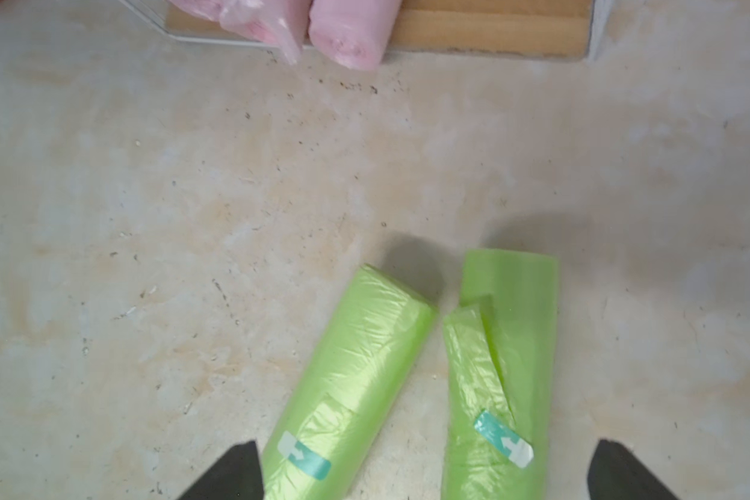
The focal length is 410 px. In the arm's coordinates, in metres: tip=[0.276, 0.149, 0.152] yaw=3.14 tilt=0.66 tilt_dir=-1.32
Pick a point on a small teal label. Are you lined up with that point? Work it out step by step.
Small teal label: pixel (289, 446)
Where the gripper would land if it went straight down: (470, 377)
Gap right in the image ≈ -0.090 m
Gap up in the image ≈ -0.035 m
Image right, in the arm's axes = (cos(yaw), sin(yaw)) = (cos(3.14), sin(3.14)) = (-1.000, 0.002)
Image up, in the arm's axes = (-sin(yaw), cos(yaw)) = (-0.002, -1.000)
Move = gap right × image right + gap up × image up = -0.090 × (-1.000, 0.002) + (-0.035) × (-0.002, -1.000) = (0.090, 0.035) m
Goal = tip + move = (0.276, 0.149) + (0.090, 0.035) = (0.366, 0.184) m
Length of the move = √(0.090² + 0.035²) = 0.097 m
Lined up (within 0.02 m)? 0.097 ≥ 0.02, so no
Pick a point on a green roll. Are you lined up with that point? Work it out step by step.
Green roll: pixel (502, 326)
Where the gripper would land if it went straight down: (470, 377)
Gap right in the image ≈ 0.016 m
Gap up in the image ≈ 0.021 m
Image right, in the arm's axes = (cos(yaw), sin(yaw)) = (cos(3.14), sin(3.14)) = (-1.000, 0.002)
Image up, in the arm's axes = (-sin(yaw), cos(yaw)) = (-0.002, -1.000)
Move = gap right × image right + gap up × image up = 0.016 × (-1.000, 0.002) + 0.021 × (-0.002, -1.000) = (-0.016, -0.021) m
Goal = tip + move = (0.276, 0.149) + (-0.016, -0.021) = (0.260, 0.128) m
Length of the move = √((-0.016)² + (-0.021)²) = 0.026 m
Lined up (within 0.02 m)? 0.026 ≥ 0.02, so no
